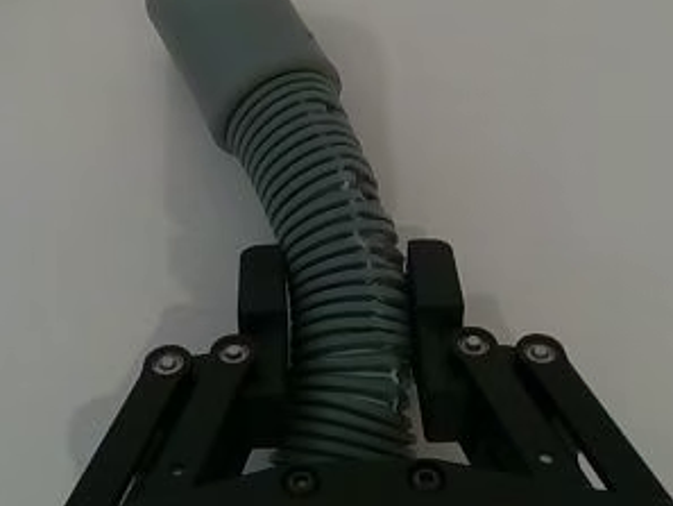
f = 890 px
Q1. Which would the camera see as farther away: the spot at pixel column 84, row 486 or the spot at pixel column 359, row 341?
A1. The spot at pixel column 359, row 341.

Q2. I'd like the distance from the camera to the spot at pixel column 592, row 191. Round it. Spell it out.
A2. Seventeen centimetres.

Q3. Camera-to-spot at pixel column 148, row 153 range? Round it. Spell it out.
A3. Seventeen centimetres.

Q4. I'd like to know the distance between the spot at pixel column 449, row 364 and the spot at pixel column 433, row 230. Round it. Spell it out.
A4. Three centimetres.

